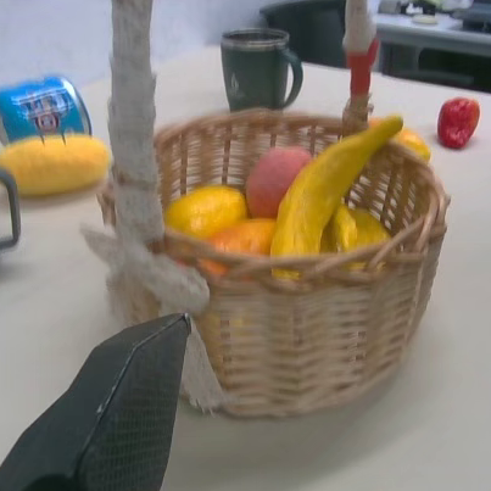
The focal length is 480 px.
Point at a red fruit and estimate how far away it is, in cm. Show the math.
Pixel: (459, 115)
Edges: (455, 147), (461, 97)
Size in pixels = √((461 - 455)² + (147 - 97)²) = 50 px
Actual size ≈ 5.8 cm
Depth = focal length · actual size / size in pixels = 480 · 5.8 / 50 = 55.7 cm
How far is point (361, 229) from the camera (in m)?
0.323
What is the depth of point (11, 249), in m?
0.392
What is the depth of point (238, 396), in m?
0.245
